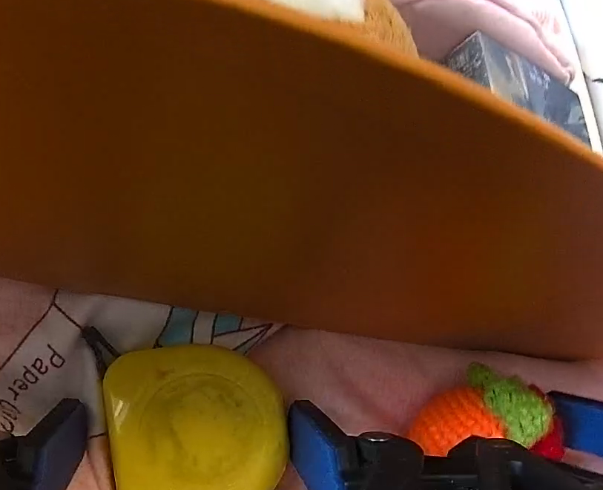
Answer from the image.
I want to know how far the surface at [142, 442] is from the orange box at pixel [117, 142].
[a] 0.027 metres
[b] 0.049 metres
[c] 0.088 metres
c
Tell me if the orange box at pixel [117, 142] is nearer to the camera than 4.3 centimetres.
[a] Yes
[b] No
b
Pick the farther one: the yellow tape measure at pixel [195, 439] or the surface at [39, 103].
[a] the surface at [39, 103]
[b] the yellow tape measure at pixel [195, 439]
b
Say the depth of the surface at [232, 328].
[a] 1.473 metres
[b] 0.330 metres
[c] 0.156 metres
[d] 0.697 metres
c
